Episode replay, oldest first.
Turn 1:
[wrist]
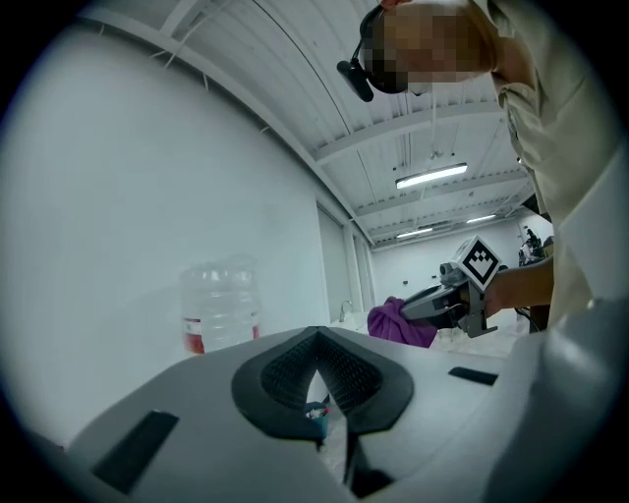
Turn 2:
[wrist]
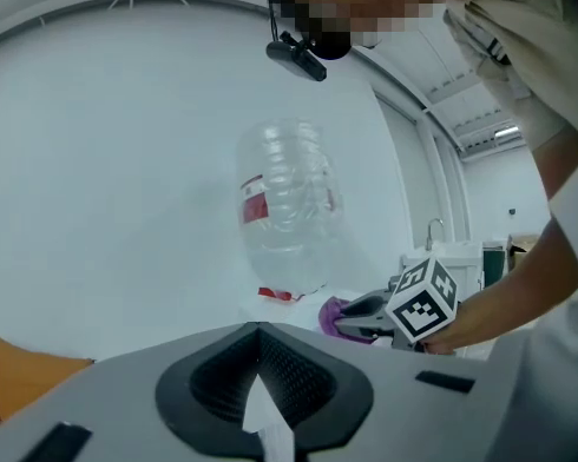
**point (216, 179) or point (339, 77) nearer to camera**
Point (216, 179)

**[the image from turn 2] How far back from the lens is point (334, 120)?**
Roughly 3.4 ft

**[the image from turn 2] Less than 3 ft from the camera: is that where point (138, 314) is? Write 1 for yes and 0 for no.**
1

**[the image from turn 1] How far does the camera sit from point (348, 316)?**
Roughly 6.7 ft

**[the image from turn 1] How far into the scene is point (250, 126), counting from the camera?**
Roughly 3.7 ft

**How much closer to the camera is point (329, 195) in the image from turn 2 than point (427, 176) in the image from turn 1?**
4.6 ft

